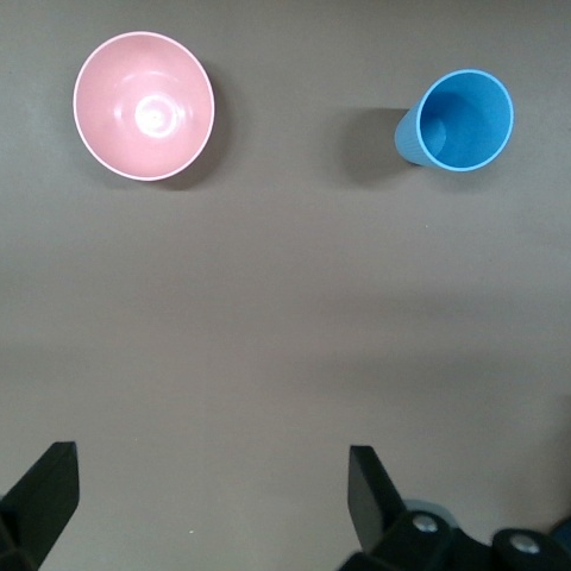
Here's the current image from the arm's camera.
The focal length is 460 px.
Prompt: To push the blue cup at pixel [457, 130] out of the shot without it ever being centred, should the camera turn right or left?
Response: left

Prompt: Would someone who claims the blue cup at pixel [457, 130] lies left of the image centre be mistaken?
Response: yes

